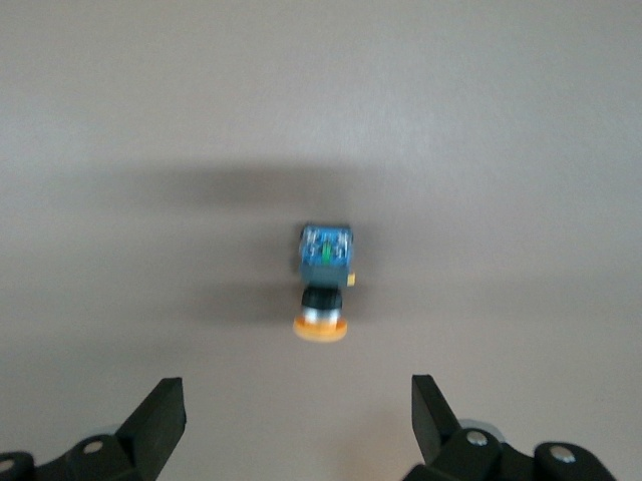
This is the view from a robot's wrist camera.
est. distance point (137, 221) to the button seen at (323, 281) (centimetres) = 14.2
the button seen at (323, 281) depth from viewpoint (centimetres) = 26.9
nearer the camera, point (396, 99) or point (489, 384) = point (396, 99)
point (396, 99) to point (489, 384) straight line (centimetres) = 23.2
camera depth of point (431, 21) (centimetres) = 25.5
d(point (311, 351), point (431, 21)) (centimetres) = 25.0
distance from camera to point (311, 351) (centimetres) = 30.3
point (273, 457) distance from lens (centimetres) = 32.3
